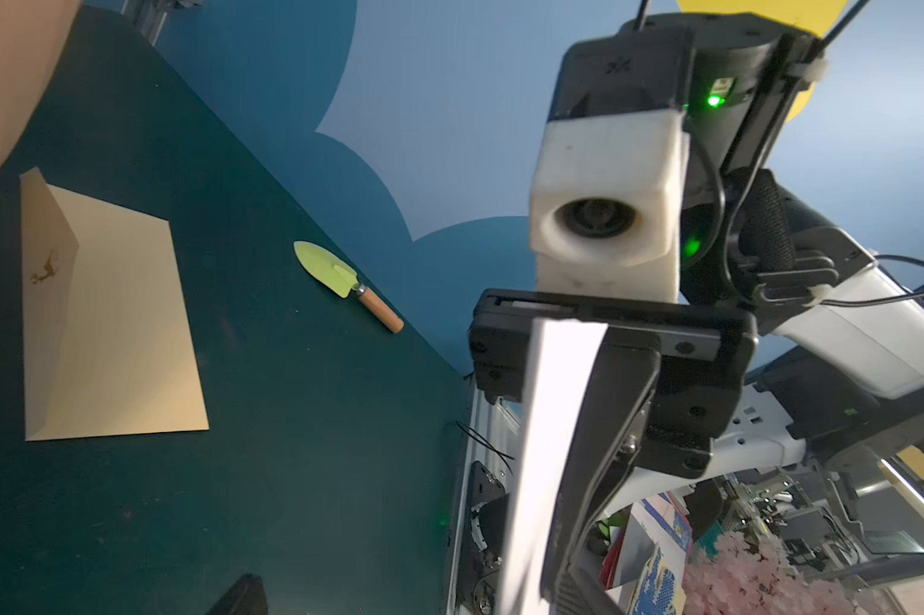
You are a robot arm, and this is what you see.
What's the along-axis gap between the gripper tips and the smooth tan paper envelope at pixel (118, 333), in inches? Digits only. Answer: 9
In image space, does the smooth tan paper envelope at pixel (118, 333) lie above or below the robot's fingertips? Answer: above
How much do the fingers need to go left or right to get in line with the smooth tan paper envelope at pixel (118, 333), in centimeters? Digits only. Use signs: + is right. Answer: -23
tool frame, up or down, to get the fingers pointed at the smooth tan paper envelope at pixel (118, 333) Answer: down
